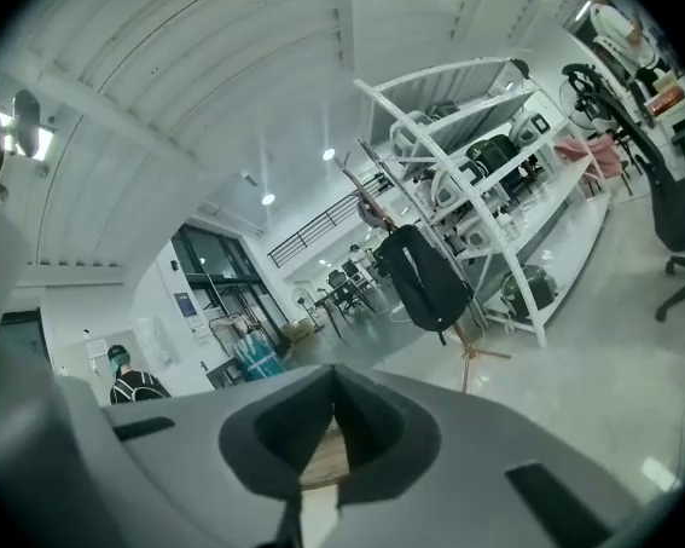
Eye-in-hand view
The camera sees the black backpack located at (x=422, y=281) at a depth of 89cm.
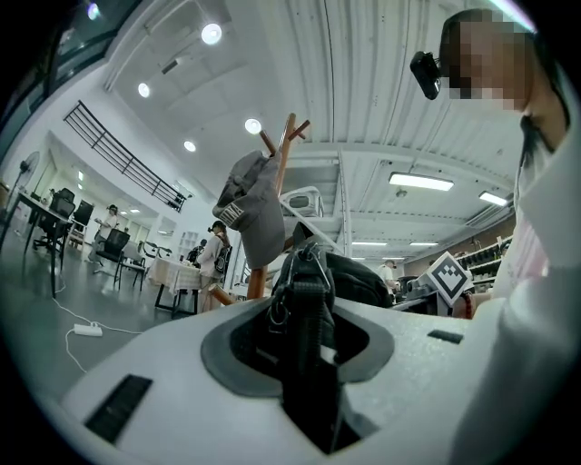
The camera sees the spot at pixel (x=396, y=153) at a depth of 146cm.
